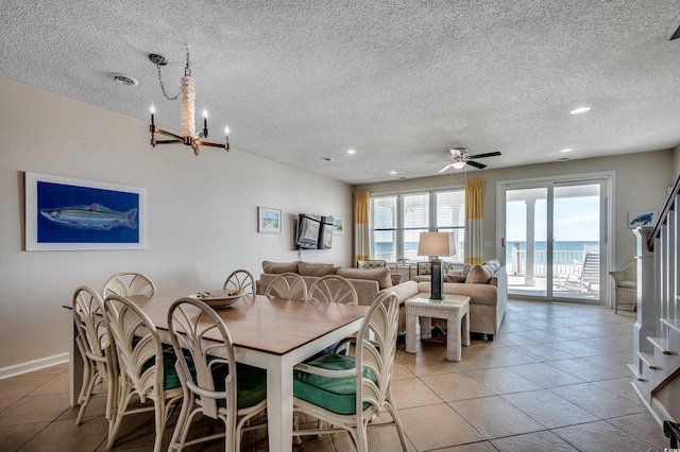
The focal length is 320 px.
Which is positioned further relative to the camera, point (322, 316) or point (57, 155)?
point (57, 155)

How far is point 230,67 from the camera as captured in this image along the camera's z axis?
2637 mm

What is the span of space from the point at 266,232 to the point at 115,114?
2.72 m

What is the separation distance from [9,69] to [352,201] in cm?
649

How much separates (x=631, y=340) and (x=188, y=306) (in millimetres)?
4867

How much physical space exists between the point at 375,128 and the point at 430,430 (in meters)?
3.34

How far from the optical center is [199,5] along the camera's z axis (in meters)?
1.95

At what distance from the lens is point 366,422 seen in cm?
154

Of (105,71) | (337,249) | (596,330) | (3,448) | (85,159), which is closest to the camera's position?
(3,448)

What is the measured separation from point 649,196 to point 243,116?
657cm

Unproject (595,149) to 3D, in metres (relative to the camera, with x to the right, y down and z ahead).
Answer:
(4.14, -1.25, 5.14)

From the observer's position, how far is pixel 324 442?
1914mm

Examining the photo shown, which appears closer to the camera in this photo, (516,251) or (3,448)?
(3,448)

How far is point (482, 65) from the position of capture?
8.57 feet

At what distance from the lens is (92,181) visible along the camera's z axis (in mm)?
3316

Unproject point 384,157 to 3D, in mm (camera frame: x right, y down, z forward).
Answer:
(781, -1214, 5621)

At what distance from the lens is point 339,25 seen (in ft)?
6.98

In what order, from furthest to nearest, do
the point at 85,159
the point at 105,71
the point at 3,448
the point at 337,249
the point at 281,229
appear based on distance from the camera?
1. the point at 337,249
2. the point at 281,229
3. the point at 85,159
4. the point at 105,71
5. the point at 3,448

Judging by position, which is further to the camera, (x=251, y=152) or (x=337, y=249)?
(x=337, y=249)

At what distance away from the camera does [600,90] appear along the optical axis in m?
3.06

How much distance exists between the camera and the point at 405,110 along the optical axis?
356 cm

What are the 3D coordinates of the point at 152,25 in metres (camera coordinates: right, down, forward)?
(-1.25, -1.34, 2.12)

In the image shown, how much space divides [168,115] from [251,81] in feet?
4.58
